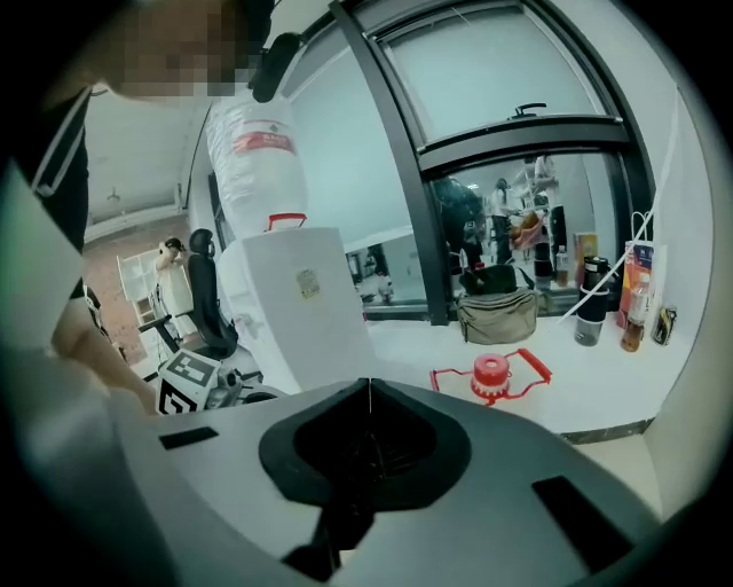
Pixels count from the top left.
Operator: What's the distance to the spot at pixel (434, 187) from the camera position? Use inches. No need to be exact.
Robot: 25 in
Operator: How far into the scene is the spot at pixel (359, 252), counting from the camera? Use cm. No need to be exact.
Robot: 97 cm
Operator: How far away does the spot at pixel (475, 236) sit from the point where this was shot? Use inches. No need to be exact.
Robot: 27 in
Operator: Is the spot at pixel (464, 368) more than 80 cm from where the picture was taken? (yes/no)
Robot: No
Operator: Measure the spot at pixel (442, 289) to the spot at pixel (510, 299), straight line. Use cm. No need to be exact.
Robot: 26 cm
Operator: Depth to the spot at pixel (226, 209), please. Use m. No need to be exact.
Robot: 0.35 m
